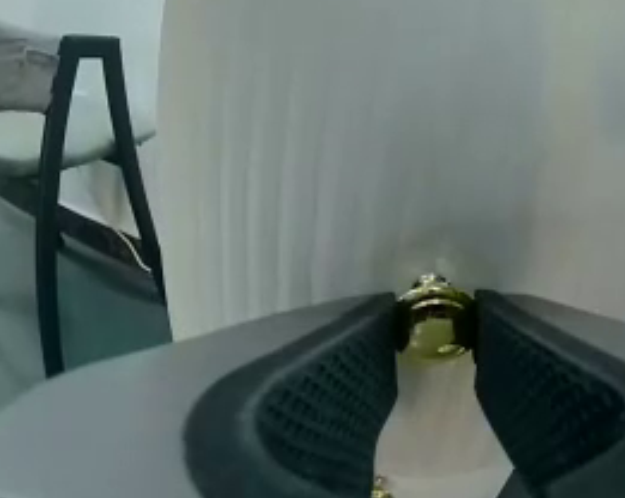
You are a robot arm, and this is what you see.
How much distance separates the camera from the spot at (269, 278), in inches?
5.5 in
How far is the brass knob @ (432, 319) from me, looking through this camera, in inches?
4.2 in
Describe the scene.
A gripper with dark, textured fingertips is closed around a shiny gold-coloured knob in front of a pale, faintly streaked surface. Another small gold-coloured piece shows at the bottom edge. On the left, behind the pale surface, there is a dark frame with slanted legs.
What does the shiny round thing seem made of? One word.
Metal
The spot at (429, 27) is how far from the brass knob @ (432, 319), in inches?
3.4 in
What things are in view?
A gripper with dark fingertips, a shiny gold-coloured knob, a pale panel-like surface, a dark frame with slanted legs and part of another small gold-coloured piece.
